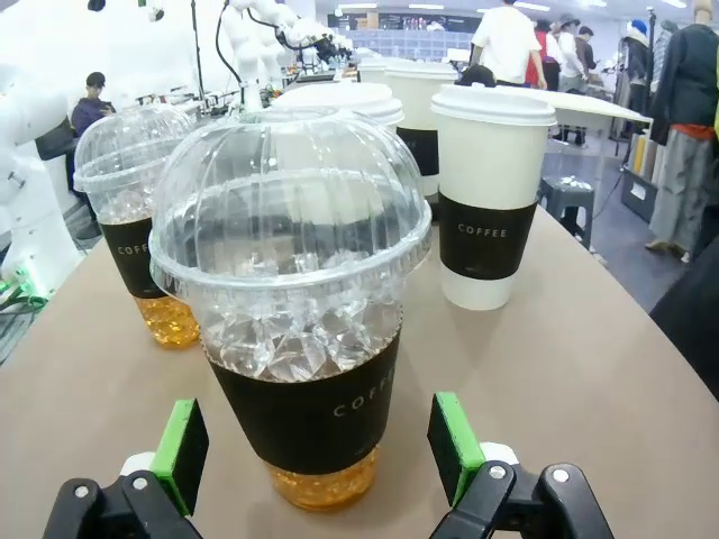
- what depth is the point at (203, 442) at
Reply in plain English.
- From where the picture was taken, the point at (203, 442) is about 4.9 inches away.
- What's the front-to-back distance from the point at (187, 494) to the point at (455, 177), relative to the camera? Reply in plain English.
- The offset in depth of the point at (455, 177) relative to the point at (187, 494) is 7.0 inches.
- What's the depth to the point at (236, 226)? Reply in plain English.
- The camera depth at the point at (236, 226) is 3.7 inches.
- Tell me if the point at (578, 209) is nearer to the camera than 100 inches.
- Yes
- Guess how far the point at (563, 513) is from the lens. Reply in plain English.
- The point at (563, 513) has a depth from the camera of 2.8 inches.
